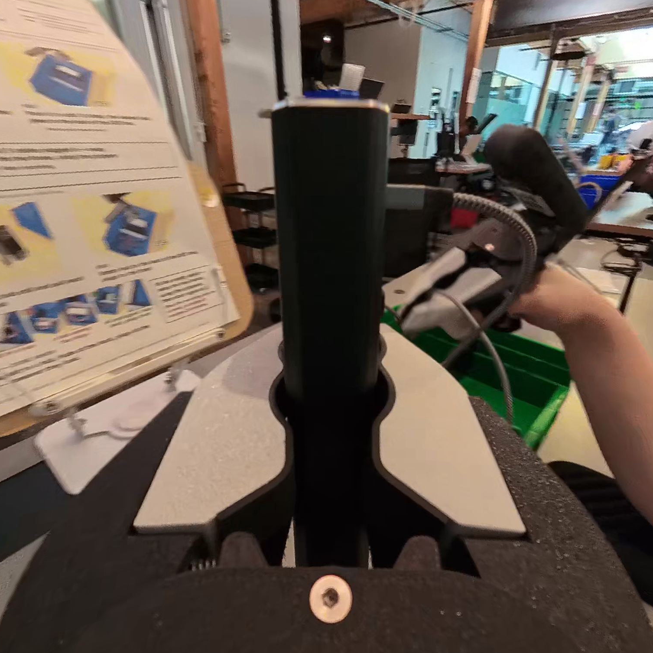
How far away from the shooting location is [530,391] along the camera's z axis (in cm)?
53.5

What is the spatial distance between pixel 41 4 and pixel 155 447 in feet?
1.898

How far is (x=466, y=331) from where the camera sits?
0.328m

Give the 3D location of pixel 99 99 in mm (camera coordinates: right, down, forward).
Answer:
(-242, -239, 403)

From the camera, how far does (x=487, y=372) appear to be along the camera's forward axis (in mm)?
580

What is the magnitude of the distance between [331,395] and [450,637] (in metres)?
0.050

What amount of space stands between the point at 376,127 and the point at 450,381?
0.066 metres

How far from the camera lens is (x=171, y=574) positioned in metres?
0.052

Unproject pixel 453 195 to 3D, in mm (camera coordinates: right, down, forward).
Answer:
(94, -94, 262)

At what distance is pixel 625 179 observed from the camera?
178.7 centimetres

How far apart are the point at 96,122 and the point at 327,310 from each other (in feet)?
1.484

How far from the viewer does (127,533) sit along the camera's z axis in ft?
0.193

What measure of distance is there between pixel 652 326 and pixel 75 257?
1.163 m

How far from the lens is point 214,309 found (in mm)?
473

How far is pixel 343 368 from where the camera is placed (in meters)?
0.081

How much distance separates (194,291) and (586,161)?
5.655m

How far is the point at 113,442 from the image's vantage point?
47.2cm

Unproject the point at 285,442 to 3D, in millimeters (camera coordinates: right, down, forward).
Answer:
(-9, 27, 77)
